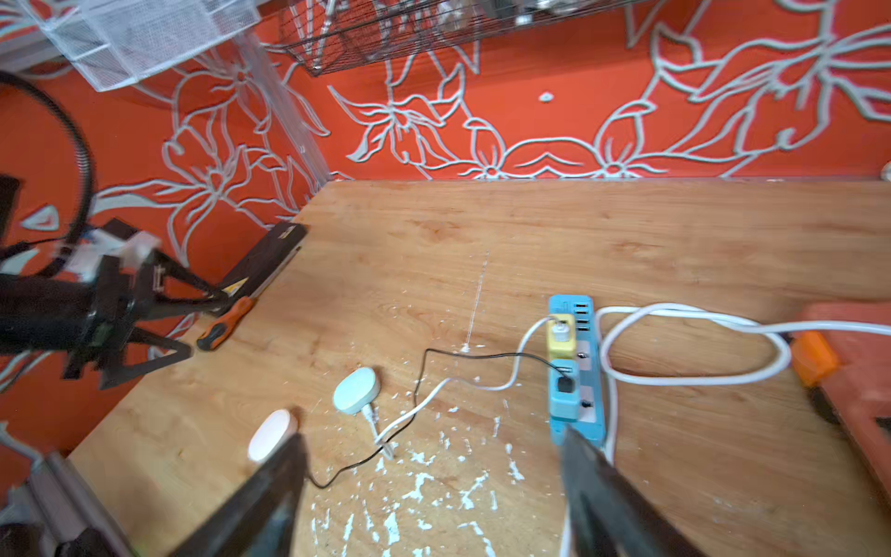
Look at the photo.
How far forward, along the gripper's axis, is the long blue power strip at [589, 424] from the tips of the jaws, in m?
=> 0.142 m more.
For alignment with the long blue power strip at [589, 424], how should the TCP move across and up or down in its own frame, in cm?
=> You'd move 14.4 cm to the right and 16.4 cm down.
